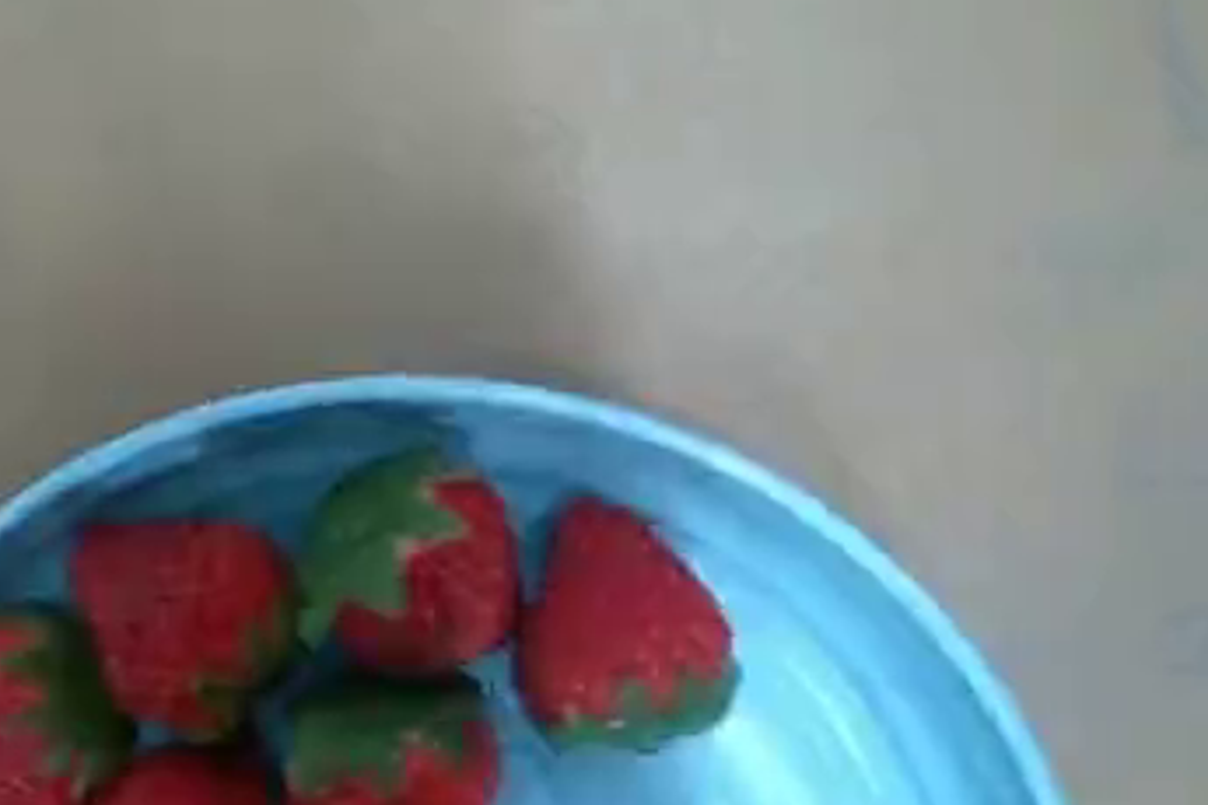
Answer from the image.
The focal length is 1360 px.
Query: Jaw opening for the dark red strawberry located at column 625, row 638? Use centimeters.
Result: around 2.9 cm
